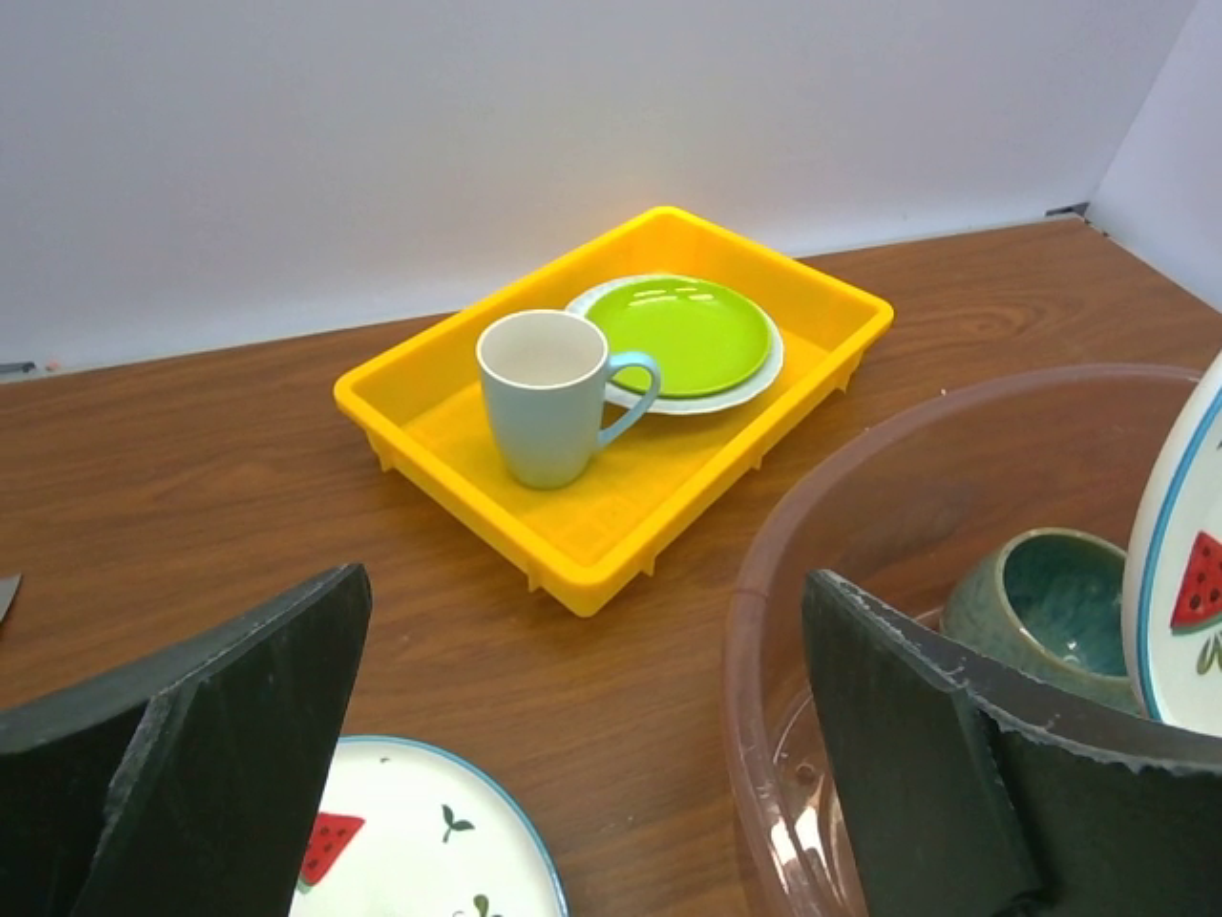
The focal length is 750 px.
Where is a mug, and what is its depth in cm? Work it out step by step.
Location: (548, 362)
Edges: (494, 323), (608, 444)
Span in the image = √((608 - 494)² + (444 - 323)²) = 166 px
Real span ≈ 11.3 cm
Distance = focal length × real span / span in the image = 750 × 11.3 / 166 = 51.1 cm
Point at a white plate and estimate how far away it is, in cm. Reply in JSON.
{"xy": [426, 839], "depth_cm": 33.0}
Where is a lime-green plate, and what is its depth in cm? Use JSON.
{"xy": [701, 329], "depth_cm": 60.5}
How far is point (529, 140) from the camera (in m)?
0.625
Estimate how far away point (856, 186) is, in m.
0.769
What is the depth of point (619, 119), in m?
0.638
